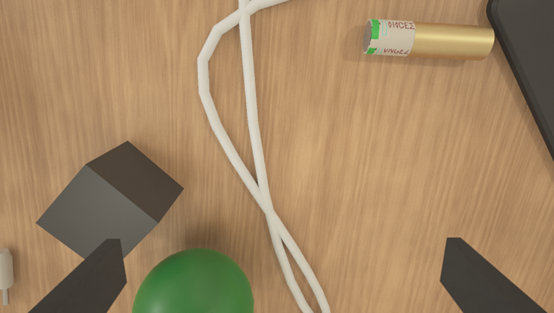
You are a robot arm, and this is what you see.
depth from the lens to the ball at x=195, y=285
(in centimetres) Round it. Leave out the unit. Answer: 18
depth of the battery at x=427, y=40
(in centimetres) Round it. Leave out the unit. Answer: 17
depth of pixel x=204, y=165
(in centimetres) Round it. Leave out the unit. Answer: 22
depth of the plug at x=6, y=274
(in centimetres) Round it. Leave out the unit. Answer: 24
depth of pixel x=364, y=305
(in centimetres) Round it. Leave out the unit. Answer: 25
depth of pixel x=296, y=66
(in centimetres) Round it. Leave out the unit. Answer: 20
